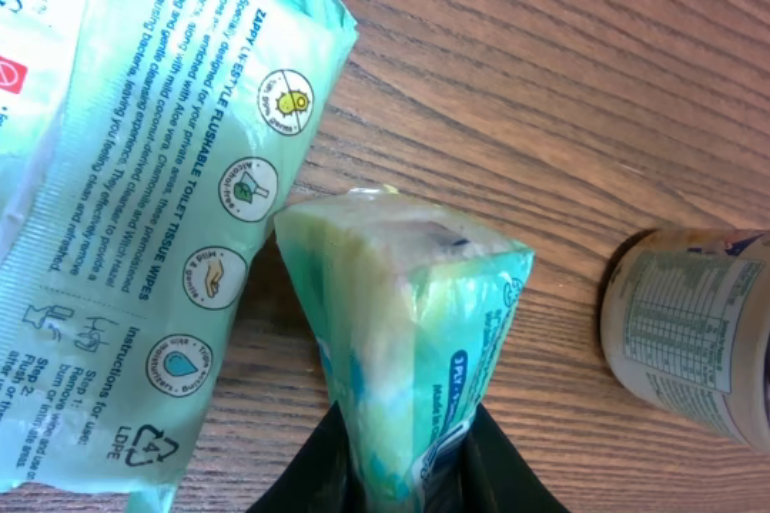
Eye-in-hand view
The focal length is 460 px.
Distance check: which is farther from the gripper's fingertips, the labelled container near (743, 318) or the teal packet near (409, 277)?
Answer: labelled container
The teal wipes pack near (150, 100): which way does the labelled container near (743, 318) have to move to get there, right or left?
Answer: left
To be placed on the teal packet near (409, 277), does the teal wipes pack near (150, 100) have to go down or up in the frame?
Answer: down
